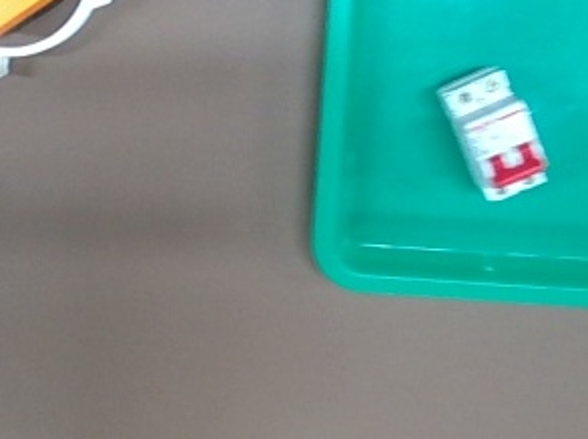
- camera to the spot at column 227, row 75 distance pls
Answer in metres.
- 0.520 metres.
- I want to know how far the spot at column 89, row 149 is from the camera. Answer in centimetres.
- 53.5 centimetres.
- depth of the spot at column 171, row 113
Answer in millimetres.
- 528 millimetres.
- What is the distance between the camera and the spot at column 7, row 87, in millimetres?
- 523 millimetres.
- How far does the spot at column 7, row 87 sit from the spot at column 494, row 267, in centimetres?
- 35.9 centimetres.
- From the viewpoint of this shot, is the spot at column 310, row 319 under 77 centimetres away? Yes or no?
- Yes.
